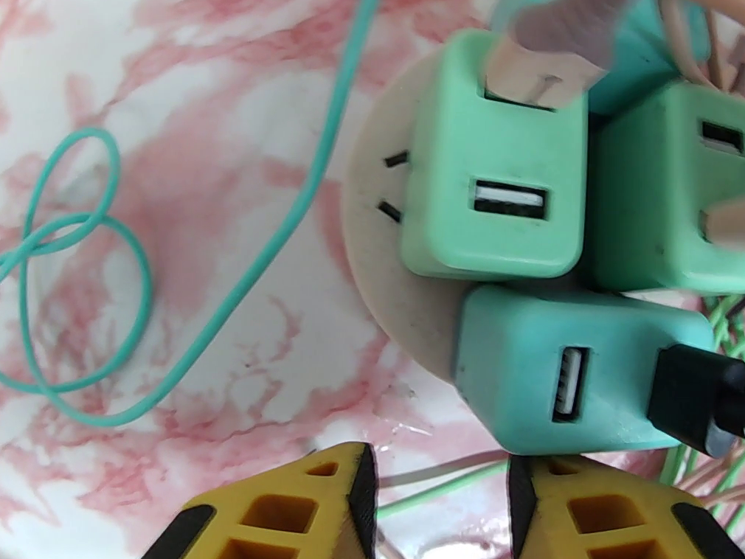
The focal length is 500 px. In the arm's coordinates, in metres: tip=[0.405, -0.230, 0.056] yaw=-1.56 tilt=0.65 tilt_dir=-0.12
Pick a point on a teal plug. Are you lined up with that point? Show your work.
Teal plug: at (687, 149)
Spot straight below the gripper: (396, 399)
Error right in the image ≈ 0.048 m
Error up in the image ≈ 0.054 m
Image right, in the arm's axes = (cos(yaw), sin(yaw)) = (cos(-1.56), sin(-1.56)) = (0.011, -1.000)
Image up, in the arm's axes = (-sin(yaw), cos(yaw)) = (1.000, 0.011)
Move = error right × image right + error up × image up = 0.048 × (0.011, -1.000) + 0.054 × (1.000, 0.011) = (0.055, -0.047) m
Target = tip + move = (0.405, -0.230) + (0.055, -0.047) = (0.460, -0.277) m
Length of the move = √(0.055² + (-0.047)²) = 0.072 m
Lined up (within 0.02 m)? 0.072 ≥ 0.02, so no
